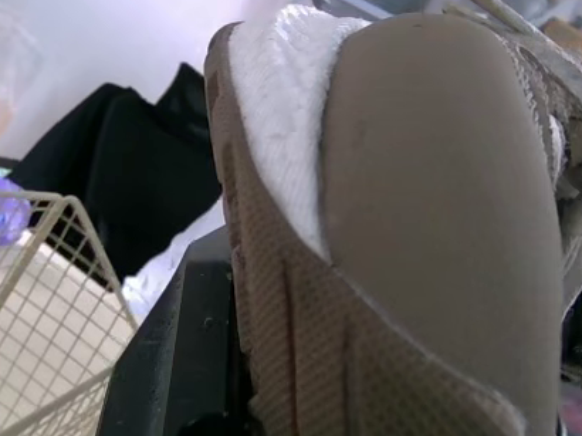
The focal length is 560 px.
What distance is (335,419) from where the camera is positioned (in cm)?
6.1

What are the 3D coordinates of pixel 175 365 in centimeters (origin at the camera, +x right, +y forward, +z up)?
(-1.3, 6.2, -1.6)

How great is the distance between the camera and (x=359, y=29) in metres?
0.073

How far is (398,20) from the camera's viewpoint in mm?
71

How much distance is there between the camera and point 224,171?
0.213 ft

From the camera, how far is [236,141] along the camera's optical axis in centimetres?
6.2

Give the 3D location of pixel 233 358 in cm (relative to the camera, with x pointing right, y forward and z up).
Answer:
(-0.6, 6.3, -1.6)

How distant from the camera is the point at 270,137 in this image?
61mm

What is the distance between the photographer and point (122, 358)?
64 mm

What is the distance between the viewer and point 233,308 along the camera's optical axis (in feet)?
0.222

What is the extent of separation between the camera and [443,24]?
0.069 metres

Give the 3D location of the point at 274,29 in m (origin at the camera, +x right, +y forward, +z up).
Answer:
(-0.002, 0.072, 0.024)
